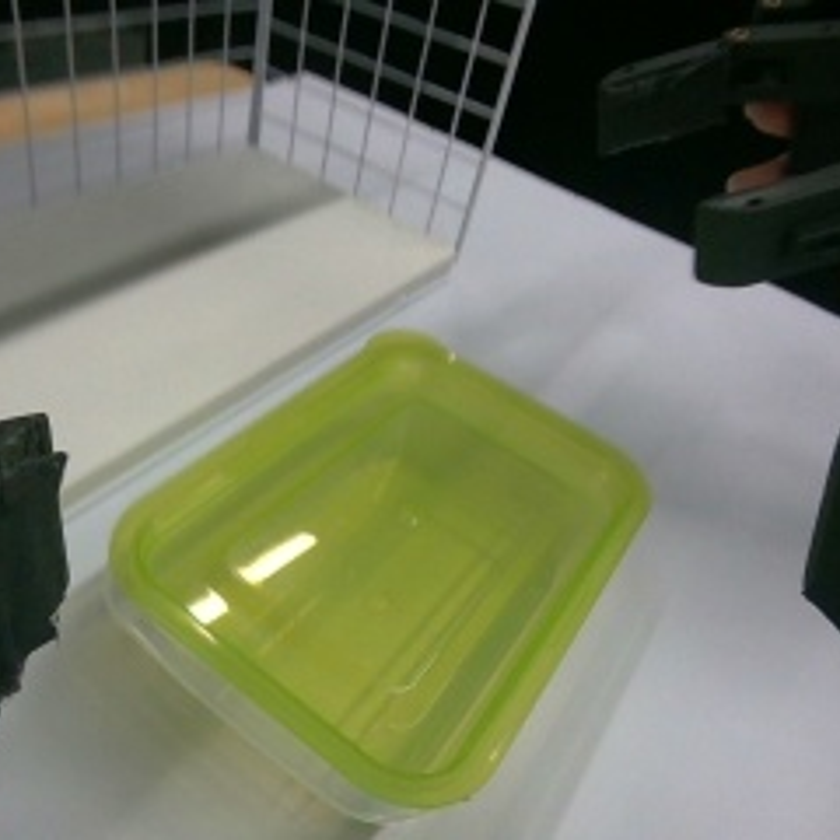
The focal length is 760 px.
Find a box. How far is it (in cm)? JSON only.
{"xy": [376, 565], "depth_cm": 26.4}
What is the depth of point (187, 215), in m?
0.387
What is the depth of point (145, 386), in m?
0.285
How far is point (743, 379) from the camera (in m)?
0.405
